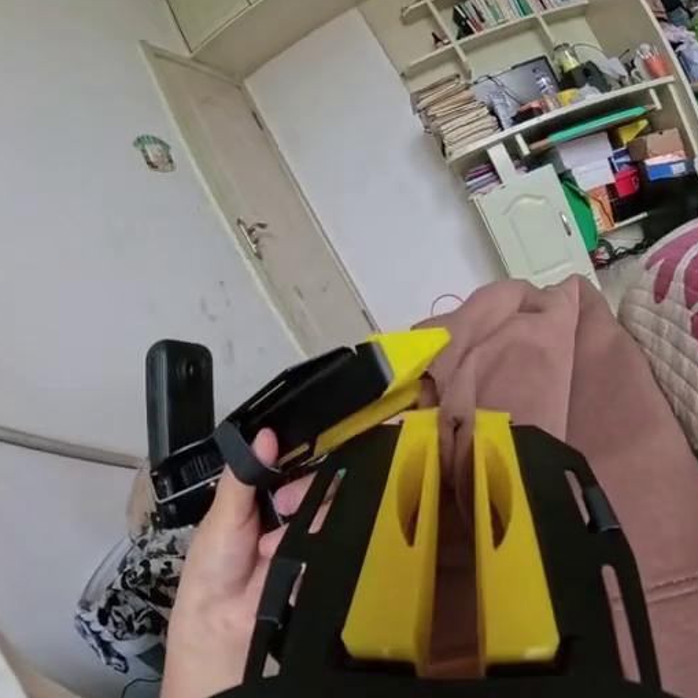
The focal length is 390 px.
1. Is the point at x=524, y=236 located more distant from the camera compared to the point at x=181, y=311? Answer yes or no.
yes
2. For this image, determine the depth of the point at x=240, y=215. [m] Digits only.
2.4
3. how far away is the point at x=434, y=107 from the camera in this shot
[m] Digits only.
2.2
